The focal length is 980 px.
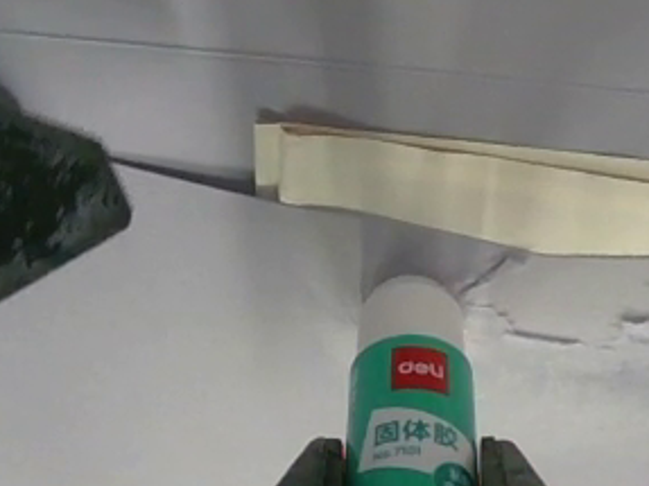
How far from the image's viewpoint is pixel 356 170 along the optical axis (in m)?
0.157

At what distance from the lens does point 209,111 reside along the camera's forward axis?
15.7cm

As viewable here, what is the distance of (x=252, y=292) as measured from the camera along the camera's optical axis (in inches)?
6.84

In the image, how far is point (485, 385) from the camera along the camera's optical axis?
0.174m

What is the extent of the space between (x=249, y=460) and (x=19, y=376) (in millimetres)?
48

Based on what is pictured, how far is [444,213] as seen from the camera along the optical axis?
157 millimetres

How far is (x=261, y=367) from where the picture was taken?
0.598ft

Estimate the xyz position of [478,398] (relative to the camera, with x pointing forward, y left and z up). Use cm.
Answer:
(17.6, -2.8, -2.9)

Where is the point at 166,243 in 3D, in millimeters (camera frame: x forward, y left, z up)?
(172, 27, 0)

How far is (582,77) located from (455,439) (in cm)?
5.5

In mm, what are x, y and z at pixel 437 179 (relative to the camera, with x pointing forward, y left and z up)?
(154, -18, 10)

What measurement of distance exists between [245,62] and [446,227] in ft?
0.132

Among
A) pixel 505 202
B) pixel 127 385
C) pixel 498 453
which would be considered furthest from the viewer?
pixel 127 385

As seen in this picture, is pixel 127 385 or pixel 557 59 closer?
pixel 557 59

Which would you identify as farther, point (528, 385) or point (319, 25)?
point (528, 385)

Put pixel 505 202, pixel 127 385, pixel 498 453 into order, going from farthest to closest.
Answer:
pixel 127 385, pixel 505 202, pixel 498 453

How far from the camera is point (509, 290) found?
6.40 inches

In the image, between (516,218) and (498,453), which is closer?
(498,453)

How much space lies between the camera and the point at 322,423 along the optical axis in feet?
0.612

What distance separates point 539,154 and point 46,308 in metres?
0.095

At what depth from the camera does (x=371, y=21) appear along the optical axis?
14.4 cm

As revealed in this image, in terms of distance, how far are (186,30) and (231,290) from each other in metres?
0.046

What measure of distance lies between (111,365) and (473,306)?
7.1 cm
